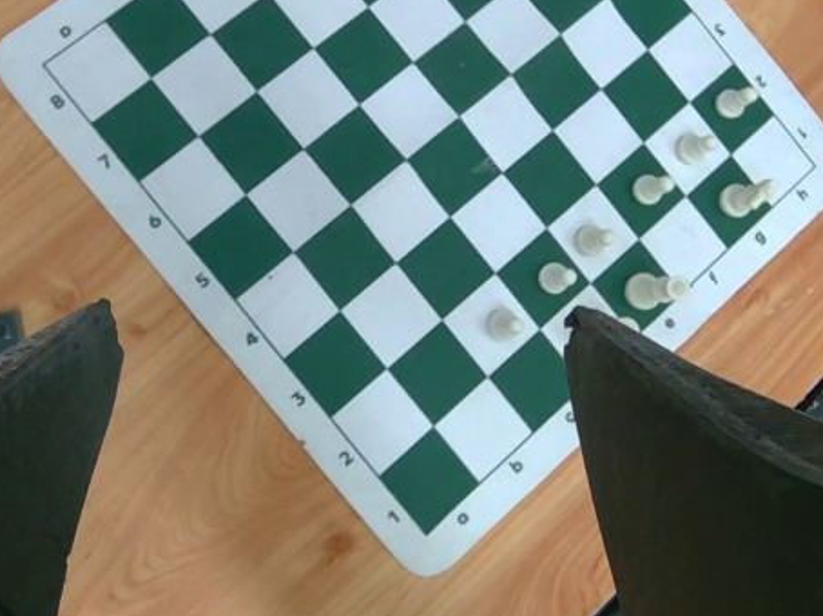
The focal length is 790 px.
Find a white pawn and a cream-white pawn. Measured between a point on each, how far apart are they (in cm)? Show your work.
White pawn: pixel (738, 100), depth: about 42.7 cm
Cream-white pawn: pixel (653, 290), depth: about 40.6 cm
Offset in the image plane: about 11.7 cm
Depth offset = 42.7 - 40.6 = 2.1 cm
Straight-line distance = sqrt(offset in the image plane^2 + depth offset^2) = sqrt(11.7^2 + 2.1^2) = 11.9 cm
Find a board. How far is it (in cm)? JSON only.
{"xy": [370, 82], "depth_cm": 40.4}
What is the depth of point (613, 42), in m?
0.427
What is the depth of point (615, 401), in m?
0.122
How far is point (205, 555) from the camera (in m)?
0.368
